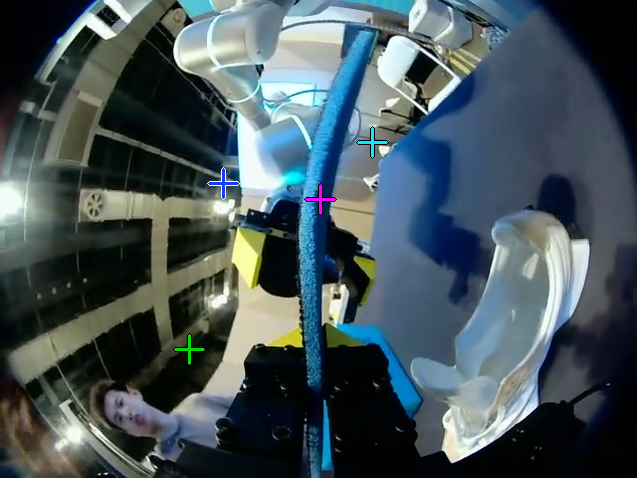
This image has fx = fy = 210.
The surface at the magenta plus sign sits 0.2 ft from the camera.
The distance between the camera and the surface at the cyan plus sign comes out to 6.3 ft.
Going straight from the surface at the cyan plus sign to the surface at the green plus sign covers 20.7 ft.
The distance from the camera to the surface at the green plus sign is 15.0 ft.
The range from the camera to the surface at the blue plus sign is 17.2 ft.
